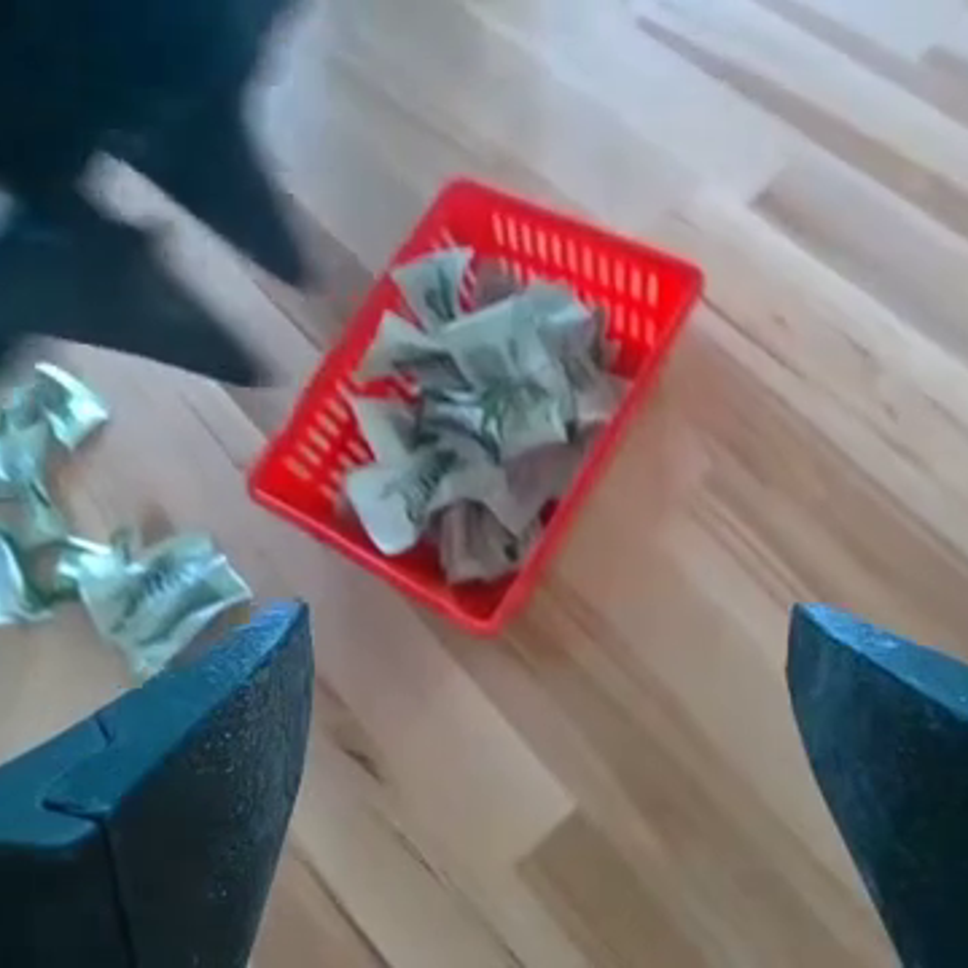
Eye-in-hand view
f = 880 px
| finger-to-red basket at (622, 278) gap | 10.0 inches |
